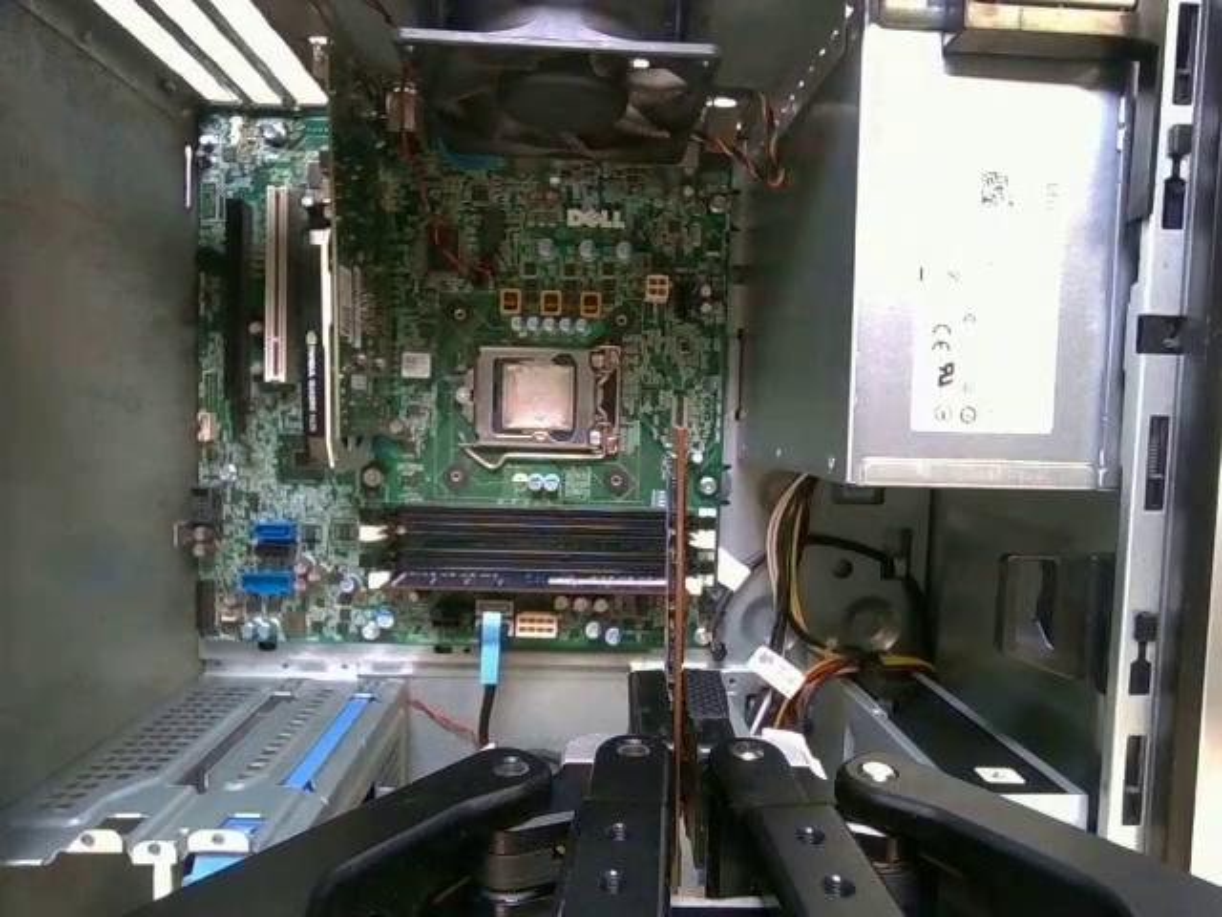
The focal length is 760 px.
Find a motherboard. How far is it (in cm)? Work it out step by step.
Pixel: (455, 348)
Edge pixels: (200, 353), (724, 377)
Size in pixels = √((724 − 200)² + (377 − 353)²) = 525 px
Physical size ≈ 24.3 cm
Depth = focal length × physical size / size in pixels = 760 × 24.3 / 525 = 35.2 cm
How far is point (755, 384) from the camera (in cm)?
33.7
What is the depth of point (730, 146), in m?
0.312
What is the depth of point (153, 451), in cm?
31.7
